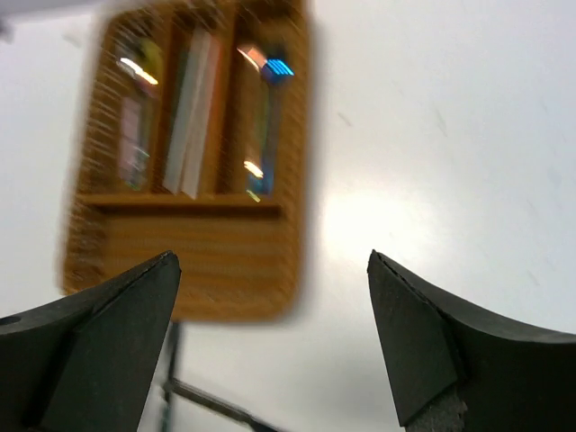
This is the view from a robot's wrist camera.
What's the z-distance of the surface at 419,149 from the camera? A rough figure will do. 40 centimetres
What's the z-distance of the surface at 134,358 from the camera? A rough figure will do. 11 centimetres
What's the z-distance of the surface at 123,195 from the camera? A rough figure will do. 42 centimetres
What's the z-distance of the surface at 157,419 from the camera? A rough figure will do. 42 centimetres
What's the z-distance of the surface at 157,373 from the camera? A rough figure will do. 43 centimetres
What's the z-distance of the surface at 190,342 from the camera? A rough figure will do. 43 centimetres
